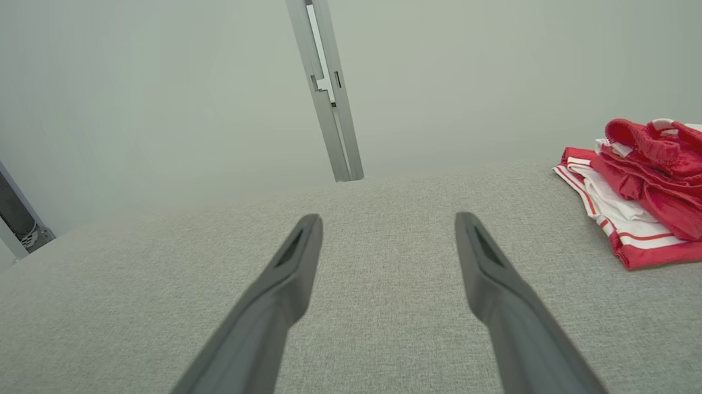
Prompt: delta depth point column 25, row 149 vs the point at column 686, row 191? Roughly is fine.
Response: 73 cm.

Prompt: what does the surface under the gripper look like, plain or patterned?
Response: speckled grey, fabric-like texture

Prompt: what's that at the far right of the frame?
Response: crumpled red and white cloth

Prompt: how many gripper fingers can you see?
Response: two

